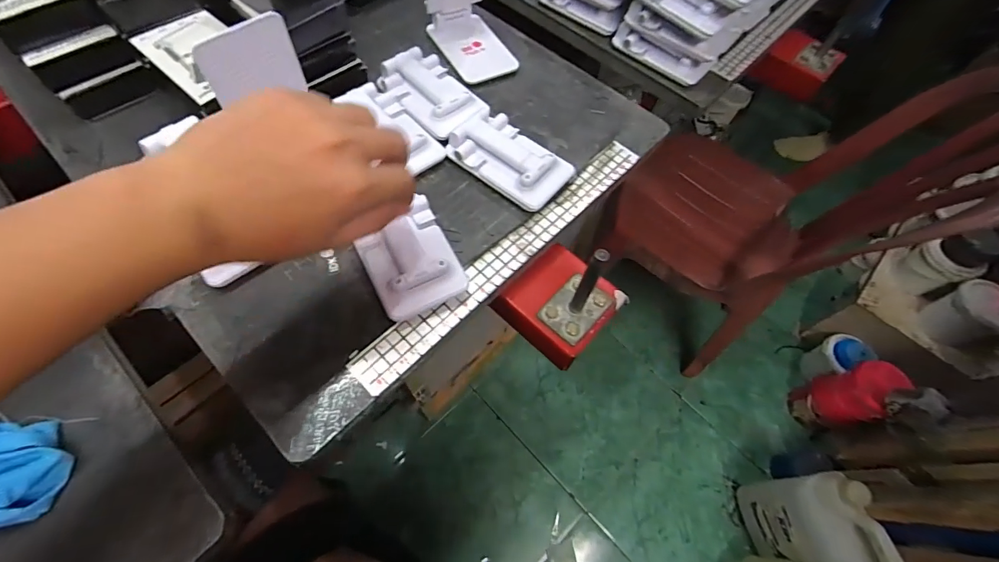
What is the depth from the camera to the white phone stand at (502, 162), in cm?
38.3
